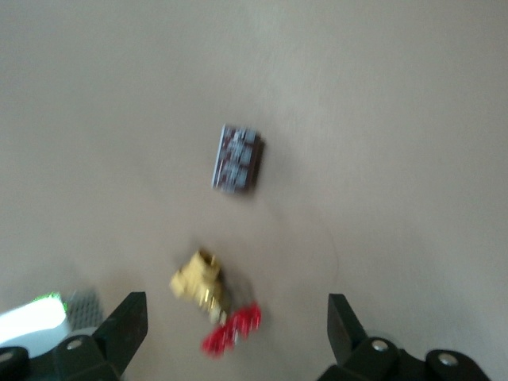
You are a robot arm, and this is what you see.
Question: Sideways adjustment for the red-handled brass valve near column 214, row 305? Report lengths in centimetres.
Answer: Left 2.1 cm.

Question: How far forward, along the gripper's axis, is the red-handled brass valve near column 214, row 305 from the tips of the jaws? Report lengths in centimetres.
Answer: 6.4 cm.

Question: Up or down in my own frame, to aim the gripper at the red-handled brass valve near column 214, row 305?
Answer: Down.

